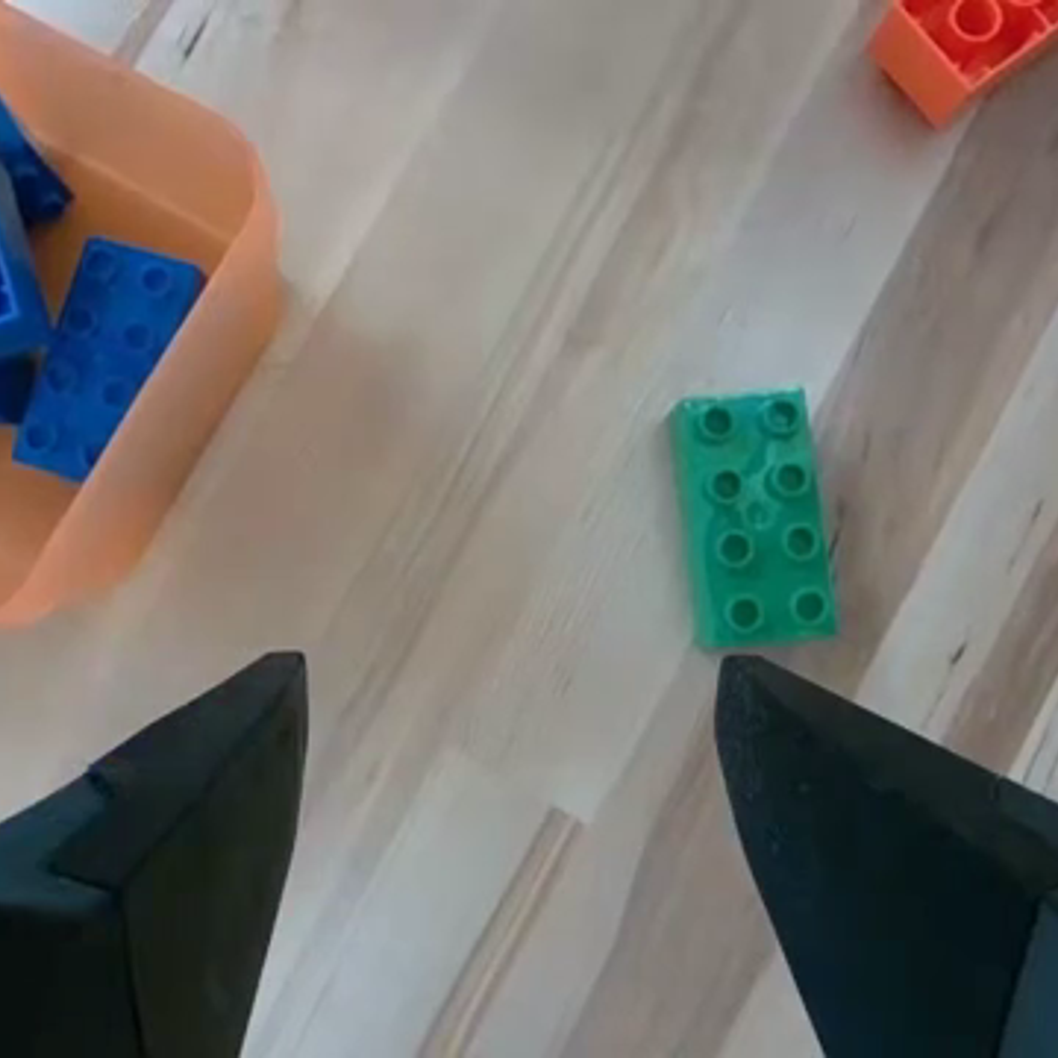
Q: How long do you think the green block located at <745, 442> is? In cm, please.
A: About 6.1 cm
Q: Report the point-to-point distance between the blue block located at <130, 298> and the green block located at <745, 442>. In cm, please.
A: About 16.3 cm
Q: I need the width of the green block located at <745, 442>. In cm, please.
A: About 3.3 cm
